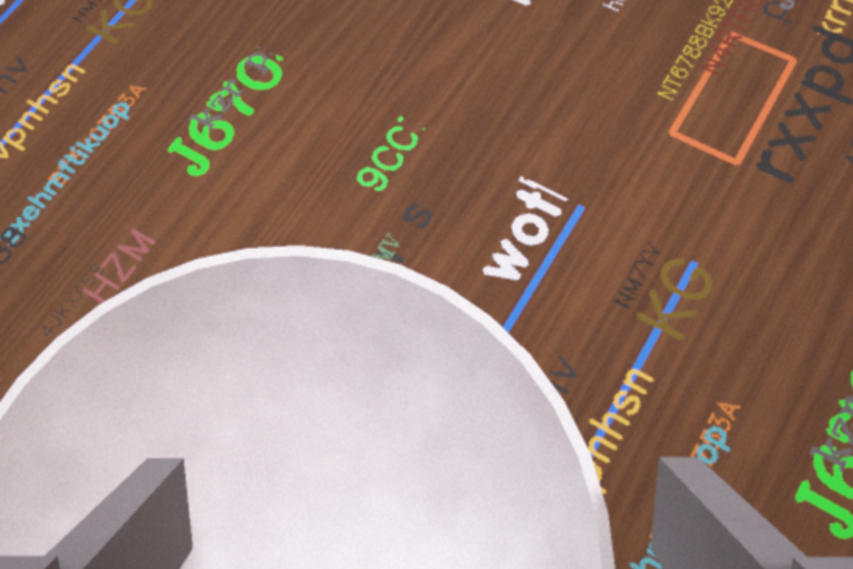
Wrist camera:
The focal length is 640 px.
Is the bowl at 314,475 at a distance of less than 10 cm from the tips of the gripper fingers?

Yes

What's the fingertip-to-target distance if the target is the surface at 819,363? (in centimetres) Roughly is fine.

16 cm

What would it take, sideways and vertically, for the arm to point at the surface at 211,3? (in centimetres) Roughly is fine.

Left: 9 cm / up: 14 cm

